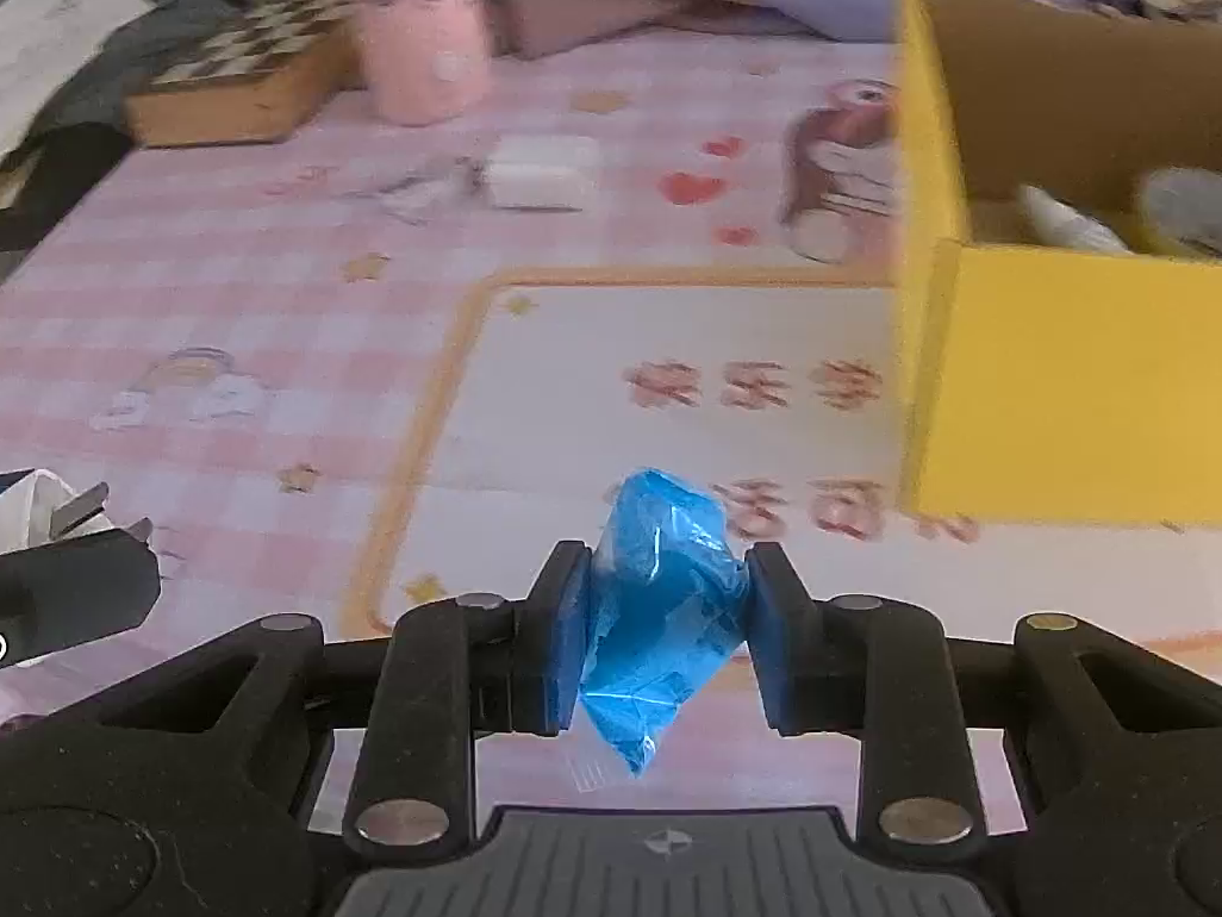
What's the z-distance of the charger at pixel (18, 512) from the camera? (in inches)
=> 5.0 inches
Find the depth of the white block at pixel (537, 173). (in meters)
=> 0.458 meters
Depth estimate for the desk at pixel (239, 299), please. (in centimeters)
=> 44.1 centimeters
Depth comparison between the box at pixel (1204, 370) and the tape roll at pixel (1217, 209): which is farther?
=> The tape roll
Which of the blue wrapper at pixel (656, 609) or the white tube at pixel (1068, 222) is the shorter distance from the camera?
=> The blue wrapper
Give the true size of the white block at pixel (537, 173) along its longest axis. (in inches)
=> 2.5 inches
